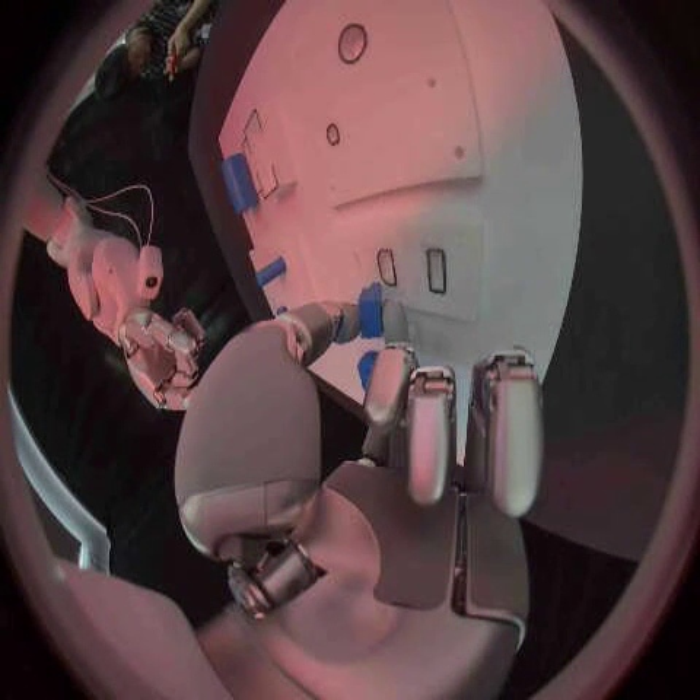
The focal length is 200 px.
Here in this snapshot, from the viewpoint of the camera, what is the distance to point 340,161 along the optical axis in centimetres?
11.2

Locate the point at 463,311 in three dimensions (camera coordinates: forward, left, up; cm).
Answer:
(11.1, -6.7, 1.8)

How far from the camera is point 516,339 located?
3.72 inches

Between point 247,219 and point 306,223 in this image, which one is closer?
point 306,223

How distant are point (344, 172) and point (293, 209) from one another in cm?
8.7

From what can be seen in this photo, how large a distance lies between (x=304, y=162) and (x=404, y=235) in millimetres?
102

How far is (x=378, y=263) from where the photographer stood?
0.140 metres

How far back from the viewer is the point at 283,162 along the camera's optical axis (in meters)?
0.144

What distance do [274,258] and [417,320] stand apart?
0.217 meters

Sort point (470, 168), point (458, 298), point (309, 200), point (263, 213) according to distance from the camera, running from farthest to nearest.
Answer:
point (263, 213) → point (309, 200) → point (458, 298) → point (470, 168)

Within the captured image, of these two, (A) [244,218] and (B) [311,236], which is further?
(A) [244,218]

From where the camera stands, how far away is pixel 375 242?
0.132 m

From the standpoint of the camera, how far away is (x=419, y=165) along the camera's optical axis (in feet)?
0.270

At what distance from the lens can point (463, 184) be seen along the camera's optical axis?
0.250 ft

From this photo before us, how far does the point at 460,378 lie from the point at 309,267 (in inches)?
6.80

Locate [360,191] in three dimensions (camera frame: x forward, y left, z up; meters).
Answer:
(0.114, -0.005, 0.081)

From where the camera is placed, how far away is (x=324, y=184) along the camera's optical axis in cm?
13.4

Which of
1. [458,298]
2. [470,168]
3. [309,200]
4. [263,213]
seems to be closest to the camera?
[470,168]

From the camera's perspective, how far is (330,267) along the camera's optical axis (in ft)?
0.604

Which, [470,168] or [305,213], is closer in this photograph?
[470,168]

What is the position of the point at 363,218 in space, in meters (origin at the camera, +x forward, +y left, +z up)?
(0.128, -0.007, 0.073)

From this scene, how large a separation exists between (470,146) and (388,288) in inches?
3.68

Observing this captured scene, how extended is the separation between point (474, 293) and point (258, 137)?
220 millimetres
